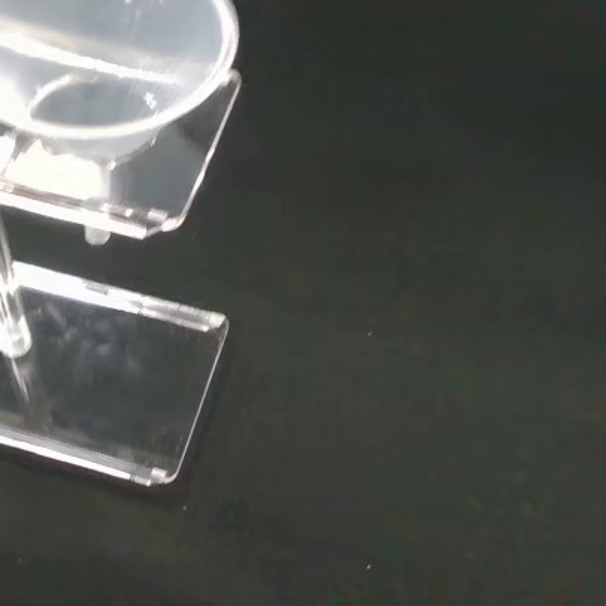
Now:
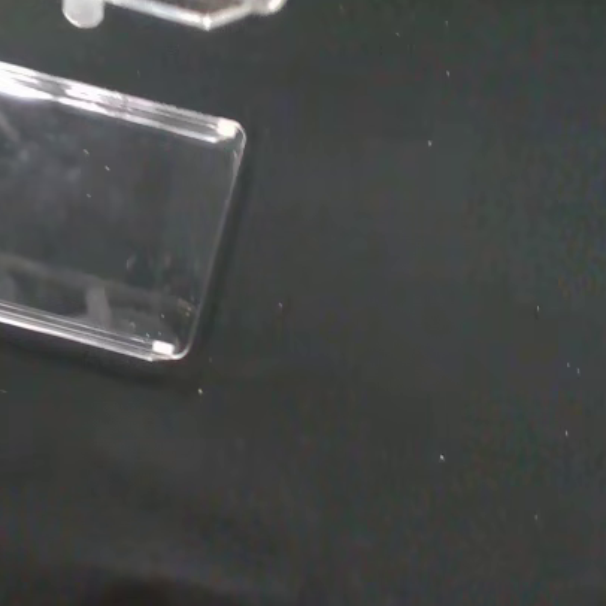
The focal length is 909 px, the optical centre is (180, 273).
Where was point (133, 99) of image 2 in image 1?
[149, 299]
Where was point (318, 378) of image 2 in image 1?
[273, 502]
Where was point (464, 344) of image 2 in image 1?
[387, 481]
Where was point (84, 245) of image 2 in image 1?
[105, 400]
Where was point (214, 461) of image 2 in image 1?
[189, 560]
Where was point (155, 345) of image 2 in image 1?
[153, 472]
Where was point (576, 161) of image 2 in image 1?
[481, 350]
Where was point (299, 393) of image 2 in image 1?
[257, 512]
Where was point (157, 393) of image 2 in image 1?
[151, 508]
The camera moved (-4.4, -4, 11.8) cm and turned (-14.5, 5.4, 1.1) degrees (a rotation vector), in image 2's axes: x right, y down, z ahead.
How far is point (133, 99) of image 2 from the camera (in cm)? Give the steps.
Same point in image 1: (149, 299)
Lens distortion: small
With the camera's turn undone = (149, 299) rotated by (14.5, -5.4, -1.1) degrees = (59, 66)
Shift in x = 59 − 133 = -74 px
Pixels from centre = 59 − 180 = -121 px
Depth = (focal length × move right − pixels from centre × move ahead) ÷ shift = (909 × (-4.4) − (-121) × 11.8) ÷ (-74) = (-3999.6 − (-1427.8)) ÷ (-74) = -2571.8 ÷ (-74) = 34.8 cm
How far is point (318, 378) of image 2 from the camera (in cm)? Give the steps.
Same point in image 1: (273, 502)
Lens distortion: small
With the camera's turn undone = (273, 502) rotated by (14.5, -5.4, -1.1) degrees = (187, 266)
Shift in x = 187 − 318 = -131 px
Pixels from centre = 187 − 180 = 7 px
Depth = (focal length × move right − pixels from centre × move ahead) ÷ shift = (909 × (-4.4) − 7 × 11.8) ÷ (-131) = (-3999.6 − 82.6) ÷ (-131) = -4082.2 ÷ (-131) = 31.2 cm
